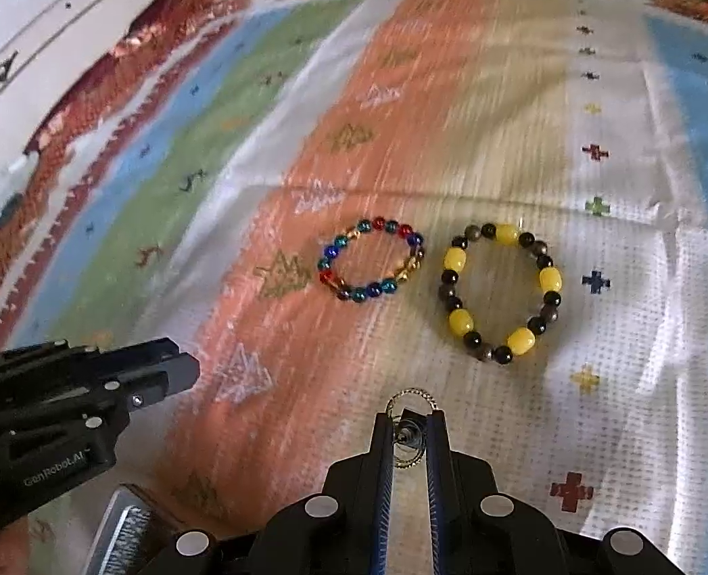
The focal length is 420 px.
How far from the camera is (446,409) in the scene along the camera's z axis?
0.653 feet

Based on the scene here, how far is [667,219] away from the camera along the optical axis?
0.683 ft

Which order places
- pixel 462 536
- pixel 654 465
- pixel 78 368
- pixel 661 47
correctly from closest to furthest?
pixel 462 536
pixel 654 465
pixel 78 368
pixel 661 47

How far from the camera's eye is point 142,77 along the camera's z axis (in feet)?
1.961

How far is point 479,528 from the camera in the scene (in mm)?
68

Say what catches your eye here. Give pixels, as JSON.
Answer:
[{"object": "multicoloured bracelet", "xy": [372, 260]}, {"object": "yellow-and-black bracelet", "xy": [502, 292]}, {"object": "thin gold hoop earring", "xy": [412, 405]}]

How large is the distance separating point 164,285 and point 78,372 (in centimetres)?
13.7

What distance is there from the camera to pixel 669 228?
20.5 centimetres

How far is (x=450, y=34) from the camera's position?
38.9 cm

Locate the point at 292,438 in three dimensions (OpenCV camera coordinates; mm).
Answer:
(-35, 80, 213)

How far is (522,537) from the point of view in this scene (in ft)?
0.199

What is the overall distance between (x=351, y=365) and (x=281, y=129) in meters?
0.245

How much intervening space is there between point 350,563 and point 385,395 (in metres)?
0.150

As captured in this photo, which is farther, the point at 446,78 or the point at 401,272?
the point at 446,78

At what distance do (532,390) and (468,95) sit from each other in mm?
256

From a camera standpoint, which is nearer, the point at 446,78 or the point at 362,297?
the point at 362,297

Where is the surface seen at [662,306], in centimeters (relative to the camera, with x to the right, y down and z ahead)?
(17.1, 0.7, 18.6)

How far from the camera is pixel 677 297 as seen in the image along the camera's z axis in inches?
7.33
